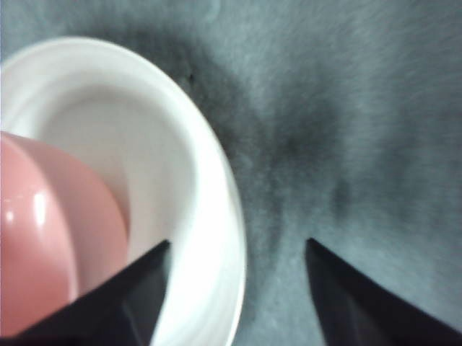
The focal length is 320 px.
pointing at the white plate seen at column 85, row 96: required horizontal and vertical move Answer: left: 92 millimeters, then up: 43 millimeters
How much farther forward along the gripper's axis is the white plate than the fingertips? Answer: approx. 98 millimeters
